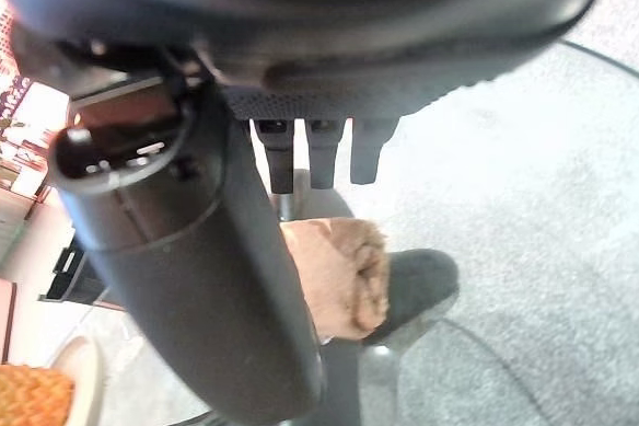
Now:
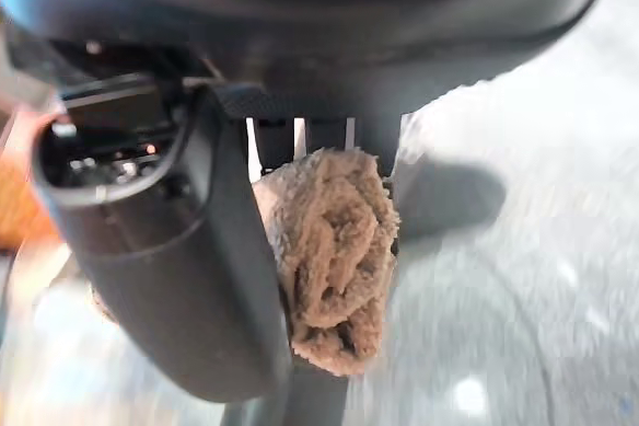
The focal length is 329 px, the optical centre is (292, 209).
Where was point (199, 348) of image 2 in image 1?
on the gripper
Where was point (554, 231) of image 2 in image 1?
[510, 288]
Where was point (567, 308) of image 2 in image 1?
[547, 359]
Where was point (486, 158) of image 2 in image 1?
[433, 232]
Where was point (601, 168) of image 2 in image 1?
[526, 223]
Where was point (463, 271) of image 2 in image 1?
[449, 344]
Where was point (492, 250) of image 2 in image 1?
[467, 317]
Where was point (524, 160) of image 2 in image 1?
[464, 228]
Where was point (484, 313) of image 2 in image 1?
[481, 384]
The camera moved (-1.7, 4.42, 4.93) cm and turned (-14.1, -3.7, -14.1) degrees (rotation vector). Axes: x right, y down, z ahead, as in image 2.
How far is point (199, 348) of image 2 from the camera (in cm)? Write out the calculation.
In image 1: it moves with the camera, so can't triangulate
Depth by eye ≈ 8.0 cm
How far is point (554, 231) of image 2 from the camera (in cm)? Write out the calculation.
In image 1: (510, 288)
Lens distortion: small
With the camera's turn undone = (510, 288) rotated by (14.1, 3.7, 14.1) degrees = (514, 261)
Parallax in x = 514 - 554 = -40 px
Pixels from centre = 514 - 292 = 222 px
Depth = (focal length × move right - pixels from centre × move ahead) / parallax = (329 × (-1.7) - 222 × 4.93) / (-40) = (-559.3 - 1094.46) / (-40) = -1653.76 / (-40) = 41.3 cm
